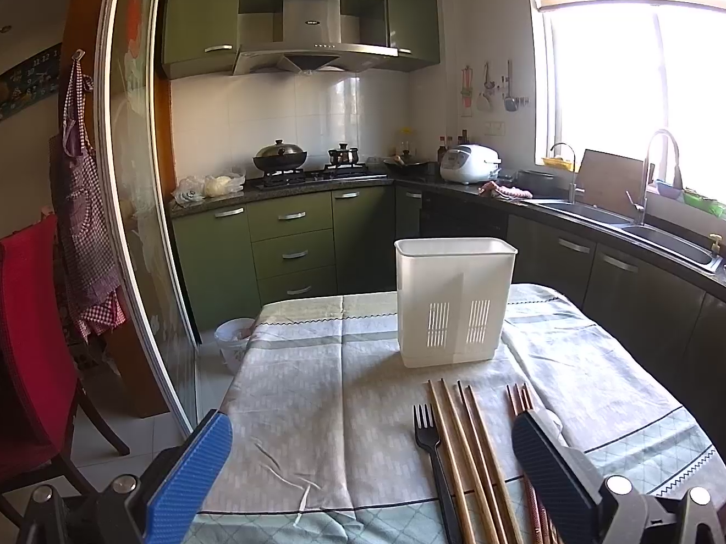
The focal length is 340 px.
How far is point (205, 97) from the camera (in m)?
1.614
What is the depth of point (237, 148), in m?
1.860
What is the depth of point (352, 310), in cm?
59.3
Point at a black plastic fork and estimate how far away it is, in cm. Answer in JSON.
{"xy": [436, 471], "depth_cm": 29.4}
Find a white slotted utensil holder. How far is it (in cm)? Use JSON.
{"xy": [453, 300], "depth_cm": 39.6}
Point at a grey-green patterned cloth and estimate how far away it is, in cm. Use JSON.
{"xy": [318, 399], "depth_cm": 39.6}
